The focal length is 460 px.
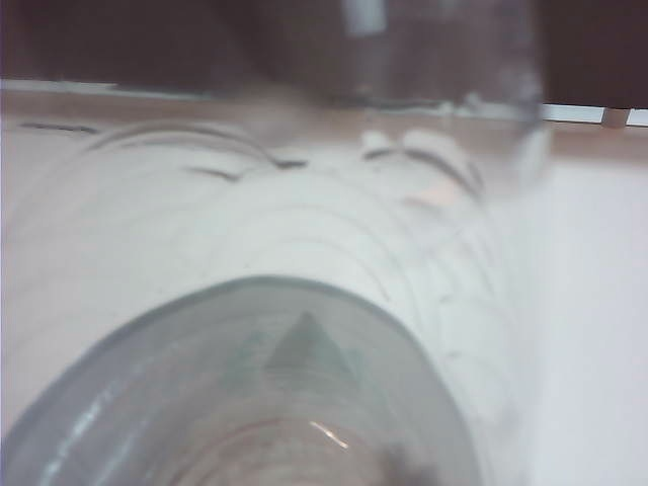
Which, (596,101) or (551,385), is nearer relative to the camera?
(551,385)

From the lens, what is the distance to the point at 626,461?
181 mm

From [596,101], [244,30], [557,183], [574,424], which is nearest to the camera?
[574,424]

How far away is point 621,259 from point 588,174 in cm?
12.6

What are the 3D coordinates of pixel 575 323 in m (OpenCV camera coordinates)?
(0.130, 0.043, 0.245)

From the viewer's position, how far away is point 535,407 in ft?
0.670

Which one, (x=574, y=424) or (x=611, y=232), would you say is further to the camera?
(x=611, y=232)

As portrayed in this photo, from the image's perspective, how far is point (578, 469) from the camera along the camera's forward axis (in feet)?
0.588

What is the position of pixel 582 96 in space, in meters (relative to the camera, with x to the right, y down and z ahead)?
(0.251, -0.144, 0.459)

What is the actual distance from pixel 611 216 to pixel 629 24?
0.203 m

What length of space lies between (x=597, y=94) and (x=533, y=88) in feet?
0.196

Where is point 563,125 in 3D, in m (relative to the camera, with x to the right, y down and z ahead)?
(0.247, -0.123, 0.489)

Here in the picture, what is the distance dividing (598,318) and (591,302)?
0.044ft

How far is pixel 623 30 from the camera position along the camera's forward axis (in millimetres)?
415

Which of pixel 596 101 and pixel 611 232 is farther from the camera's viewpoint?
pixel 596 101

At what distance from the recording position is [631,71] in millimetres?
431

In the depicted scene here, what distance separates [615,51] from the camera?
16.78 inches

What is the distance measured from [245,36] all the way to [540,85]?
0.327m

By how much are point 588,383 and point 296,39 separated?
44.8 centimetres

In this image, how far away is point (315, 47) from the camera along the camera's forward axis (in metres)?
0.514

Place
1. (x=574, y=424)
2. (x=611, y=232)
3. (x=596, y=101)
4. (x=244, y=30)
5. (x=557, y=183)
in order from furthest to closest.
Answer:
(x=244, y=30) → (x=596, y=101) → (x=557, y=183) → (x=611, y=232) → (x=574, y=424)

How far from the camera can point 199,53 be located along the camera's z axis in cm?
56.1

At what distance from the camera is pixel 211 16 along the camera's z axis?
0.537 meters
